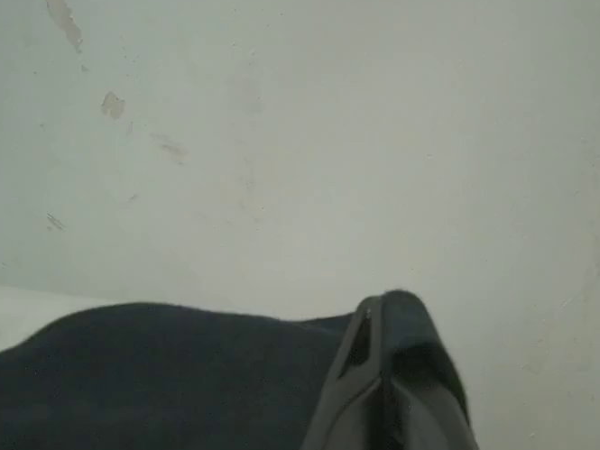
how about the spot at x=290, y=105, is it farther than 67 centimeters from the camera
=> no
how about the spot at x=90, y=55, is it farther than 56 centimeters from the camera
=> no
how about the spot at x=355, y=178, is it farther than 50 centimeters from the camera
=> no
how about the spot at x=226, y=47, is it farther than 20 centimeters from the camera
=> yes
